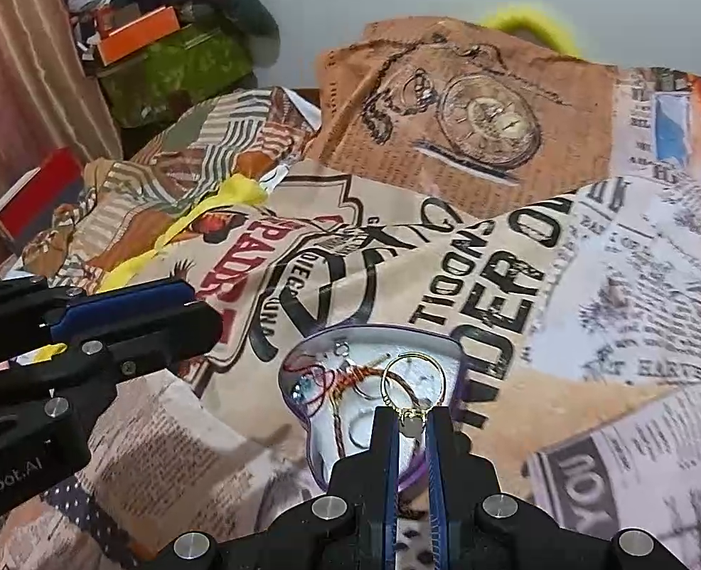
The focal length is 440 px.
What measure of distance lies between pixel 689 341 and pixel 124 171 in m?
0.98

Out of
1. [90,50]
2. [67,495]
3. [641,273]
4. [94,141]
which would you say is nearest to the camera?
[67,495]

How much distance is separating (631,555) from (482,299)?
224 millimetres

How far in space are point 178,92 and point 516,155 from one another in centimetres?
101.2

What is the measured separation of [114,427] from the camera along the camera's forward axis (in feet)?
0.82

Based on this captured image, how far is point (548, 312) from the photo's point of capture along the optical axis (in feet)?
0.82

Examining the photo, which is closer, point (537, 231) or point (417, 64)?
point (537, 231)

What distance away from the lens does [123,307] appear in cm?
14.4

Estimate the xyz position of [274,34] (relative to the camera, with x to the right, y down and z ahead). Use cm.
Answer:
(-31.3, -94.7, 145.8)

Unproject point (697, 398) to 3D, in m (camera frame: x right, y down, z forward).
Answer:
(0.169, 0.054, 0.160)

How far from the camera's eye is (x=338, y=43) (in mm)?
1378

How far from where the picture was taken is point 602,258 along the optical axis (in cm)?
27.5

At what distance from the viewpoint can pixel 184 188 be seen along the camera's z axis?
87.8 cm

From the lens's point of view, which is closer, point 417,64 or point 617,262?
point 617,262

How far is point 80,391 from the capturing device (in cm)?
9.8

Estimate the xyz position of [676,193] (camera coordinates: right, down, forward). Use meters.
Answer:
(0.275, -0.085, 0.294)

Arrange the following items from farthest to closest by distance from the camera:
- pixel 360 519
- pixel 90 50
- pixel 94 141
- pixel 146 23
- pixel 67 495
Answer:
1. pixel 94 141
2. pixel 90 50
3. pixel 146 23
4. pixel 67 495
5. pixel 360 519

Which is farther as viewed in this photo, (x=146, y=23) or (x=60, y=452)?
(x=146, y=23)

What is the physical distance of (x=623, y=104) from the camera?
0.50m

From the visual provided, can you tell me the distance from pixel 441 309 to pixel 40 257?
2.646ft

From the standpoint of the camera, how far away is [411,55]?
48.2 centimetres

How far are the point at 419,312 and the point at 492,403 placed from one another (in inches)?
3.04

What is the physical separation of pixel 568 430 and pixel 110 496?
0.26 meters
